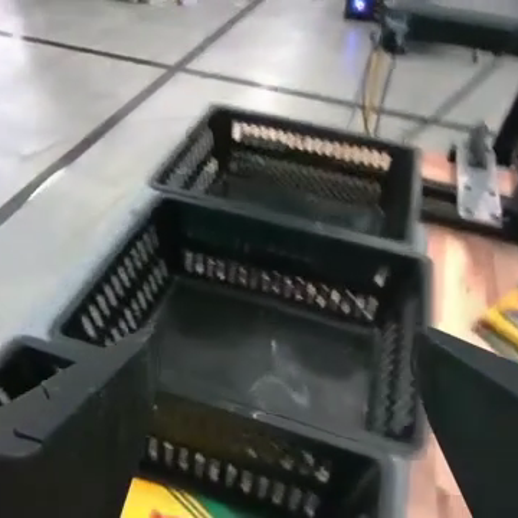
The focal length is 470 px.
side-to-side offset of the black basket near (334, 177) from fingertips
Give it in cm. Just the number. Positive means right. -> 5.4
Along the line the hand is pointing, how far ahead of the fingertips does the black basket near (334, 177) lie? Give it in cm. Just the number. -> 25.0
